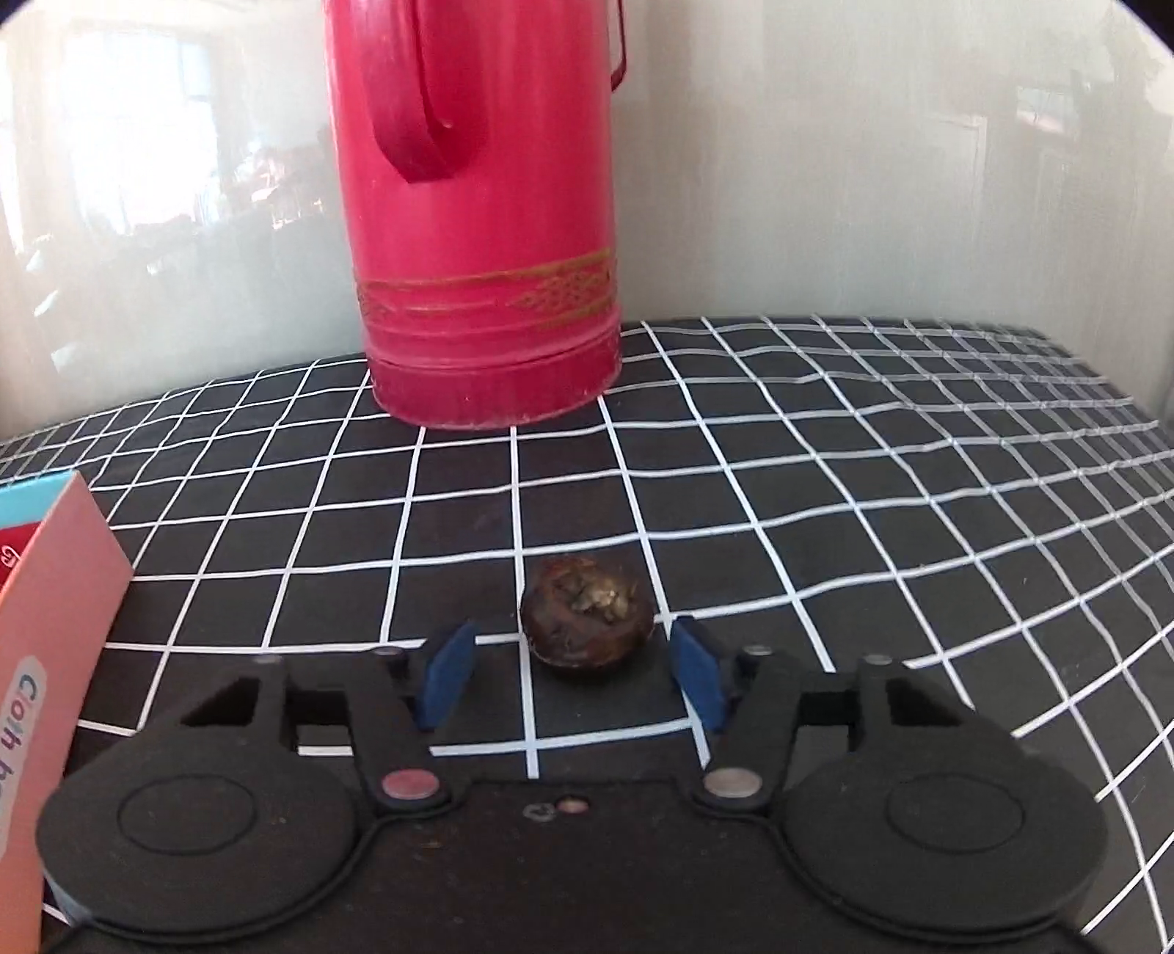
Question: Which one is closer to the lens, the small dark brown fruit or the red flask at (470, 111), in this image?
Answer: small dark brown fruit

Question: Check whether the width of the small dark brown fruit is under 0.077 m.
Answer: Yes.

